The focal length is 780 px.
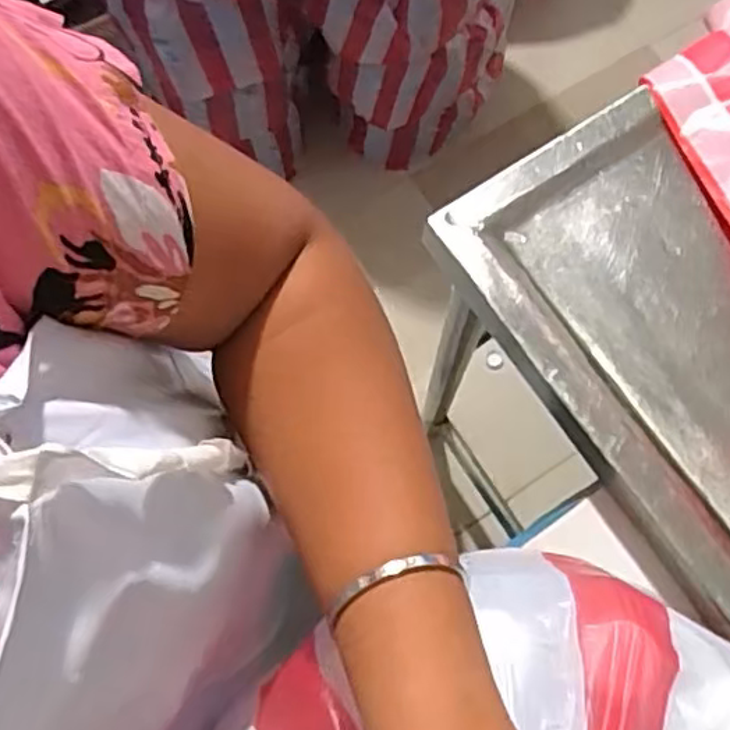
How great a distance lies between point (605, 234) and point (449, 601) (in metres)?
0.327

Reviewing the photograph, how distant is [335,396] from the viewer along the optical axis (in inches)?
11.97

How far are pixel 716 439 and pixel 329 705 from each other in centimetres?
30.8

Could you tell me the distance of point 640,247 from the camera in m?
0.527

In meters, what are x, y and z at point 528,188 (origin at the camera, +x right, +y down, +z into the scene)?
(0.116, -0.126, 0.529)

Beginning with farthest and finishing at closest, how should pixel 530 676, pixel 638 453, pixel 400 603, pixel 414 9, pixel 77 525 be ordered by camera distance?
pixel 414 9 > pixel 638 453 > pixel 530 676 > pixel 400 603 > pixel 77 525

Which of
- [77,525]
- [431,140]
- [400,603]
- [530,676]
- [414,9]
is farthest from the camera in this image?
[431,140]

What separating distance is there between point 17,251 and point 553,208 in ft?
1.297

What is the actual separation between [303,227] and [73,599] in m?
0.166

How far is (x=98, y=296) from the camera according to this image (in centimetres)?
25.0

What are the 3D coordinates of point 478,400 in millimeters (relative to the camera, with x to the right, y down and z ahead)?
(209, 54, 1408)

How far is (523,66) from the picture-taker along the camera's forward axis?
1.564 metres

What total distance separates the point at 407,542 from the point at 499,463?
111.7 centimetres

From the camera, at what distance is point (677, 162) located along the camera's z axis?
535 mm

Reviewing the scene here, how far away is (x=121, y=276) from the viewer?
249 millimetres

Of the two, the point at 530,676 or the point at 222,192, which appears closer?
the point at 222,192

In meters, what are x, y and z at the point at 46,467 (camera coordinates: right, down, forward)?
(-0.079, 0.024, 0.204)

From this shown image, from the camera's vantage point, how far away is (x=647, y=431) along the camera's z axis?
0.495 m

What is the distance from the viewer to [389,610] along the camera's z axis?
27.8 cm

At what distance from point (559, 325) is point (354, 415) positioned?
252 mm

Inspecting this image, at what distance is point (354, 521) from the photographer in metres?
0.296

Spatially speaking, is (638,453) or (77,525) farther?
(638,453)

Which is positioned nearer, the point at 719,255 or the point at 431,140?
the point at 719,255
